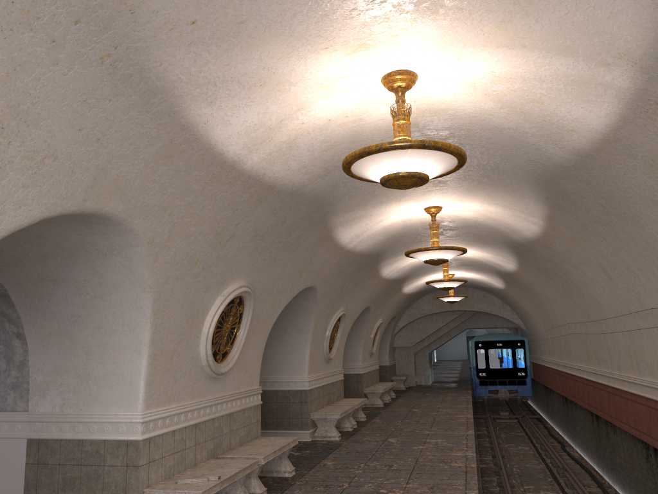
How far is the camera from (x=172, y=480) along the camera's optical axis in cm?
584

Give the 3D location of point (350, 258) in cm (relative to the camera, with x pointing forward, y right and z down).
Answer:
(1073, 41, 21)

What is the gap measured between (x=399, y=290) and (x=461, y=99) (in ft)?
43.0

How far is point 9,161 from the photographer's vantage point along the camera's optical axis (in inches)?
131

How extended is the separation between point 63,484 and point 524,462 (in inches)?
460

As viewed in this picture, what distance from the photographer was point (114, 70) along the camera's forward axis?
344cm

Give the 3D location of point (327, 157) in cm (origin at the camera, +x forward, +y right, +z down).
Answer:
(617, -2, -96)

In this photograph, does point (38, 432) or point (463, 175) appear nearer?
point (38, 432)

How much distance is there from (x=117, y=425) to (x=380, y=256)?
750 centimetres

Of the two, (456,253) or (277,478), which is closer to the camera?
(277,478)

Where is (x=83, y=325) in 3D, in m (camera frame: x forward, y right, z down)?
(5.69, -2.46, 0.79)

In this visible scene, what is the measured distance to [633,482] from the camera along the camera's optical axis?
9.57 metres

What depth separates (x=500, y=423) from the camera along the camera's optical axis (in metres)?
20.8

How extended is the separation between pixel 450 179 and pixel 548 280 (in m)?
5.59

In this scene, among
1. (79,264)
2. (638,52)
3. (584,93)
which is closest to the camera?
(638,52)

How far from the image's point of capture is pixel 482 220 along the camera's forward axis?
9.98 m

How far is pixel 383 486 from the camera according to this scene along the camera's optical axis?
7397 mm

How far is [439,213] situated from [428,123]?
4175 millimetres

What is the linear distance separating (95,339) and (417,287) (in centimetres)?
1511

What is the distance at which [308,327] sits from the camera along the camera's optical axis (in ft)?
37.0

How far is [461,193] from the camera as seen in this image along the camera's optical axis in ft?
27.6

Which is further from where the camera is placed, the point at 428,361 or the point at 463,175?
the point at 428,361

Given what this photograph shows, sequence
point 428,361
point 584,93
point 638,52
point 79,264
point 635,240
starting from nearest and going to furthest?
point 638,52
point 584,93
point 79,264
point 635,240
point 428,361
